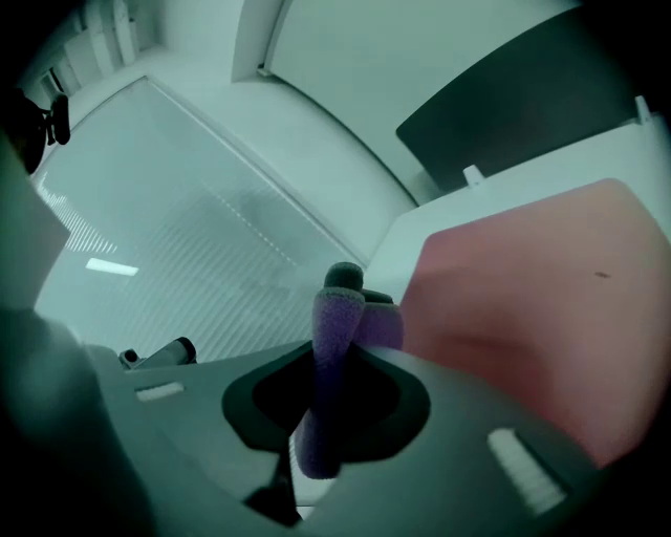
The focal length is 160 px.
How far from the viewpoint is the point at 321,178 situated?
0.510m

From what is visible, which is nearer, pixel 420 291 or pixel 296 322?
pixel 420 291

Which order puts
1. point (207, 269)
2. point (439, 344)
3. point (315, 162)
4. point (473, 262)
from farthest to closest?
1. point (315, 162)
2. point (207, 269)
3. point (473, 262)
4. point (439, 344)

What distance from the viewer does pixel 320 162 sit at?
0.514m

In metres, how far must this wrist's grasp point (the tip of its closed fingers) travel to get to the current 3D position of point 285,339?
0.388

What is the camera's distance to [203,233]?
0.374m

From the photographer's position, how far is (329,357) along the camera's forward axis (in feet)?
0.275

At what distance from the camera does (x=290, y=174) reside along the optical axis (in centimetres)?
46.9

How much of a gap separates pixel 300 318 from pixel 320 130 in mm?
708

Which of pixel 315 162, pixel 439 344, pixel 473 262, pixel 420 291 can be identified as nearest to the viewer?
pixel 439 344

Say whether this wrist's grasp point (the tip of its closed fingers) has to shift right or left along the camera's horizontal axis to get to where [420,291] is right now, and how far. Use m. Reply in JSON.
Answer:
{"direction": "right", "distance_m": 0.182}

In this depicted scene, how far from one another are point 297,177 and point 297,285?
350 mm

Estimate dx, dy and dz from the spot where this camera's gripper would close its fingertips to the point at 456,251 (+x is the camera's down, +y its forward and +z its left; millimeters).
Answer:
(-82, 168, -258)

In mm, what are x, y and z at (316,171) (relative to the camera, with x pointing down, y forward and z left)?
(-326, 504, 58)

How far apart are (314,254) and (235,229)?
0.250 metres

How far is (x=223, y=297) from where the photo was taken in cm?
38.2

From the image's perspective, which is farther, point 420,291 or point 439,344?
point 420,291

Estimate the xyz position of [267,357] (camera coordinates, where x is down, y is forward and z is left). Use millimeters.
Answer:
(45, 68, 32)

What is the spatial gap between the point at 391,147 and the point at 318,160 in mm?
303

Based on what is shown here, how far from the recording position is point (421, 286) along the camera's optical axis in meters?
0.294

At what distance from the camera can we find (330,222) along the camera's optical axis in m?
0.512

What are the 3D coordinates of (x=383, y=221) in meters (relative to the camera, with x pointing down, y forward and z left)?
(-0.171, 0.595, -0.197)

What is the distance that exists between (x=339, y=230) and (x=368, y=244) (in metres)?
0.122

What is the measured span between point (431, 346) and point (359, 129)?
76.3cm

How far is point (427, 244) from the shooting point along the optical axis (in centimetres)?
35.8

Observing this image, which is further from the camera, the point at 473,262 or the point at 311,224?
the point at 311,224

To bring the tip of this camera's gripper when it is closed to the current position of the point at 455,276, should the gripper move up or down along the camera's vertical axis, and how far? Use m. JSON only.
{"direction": "up", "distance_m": 0.033}
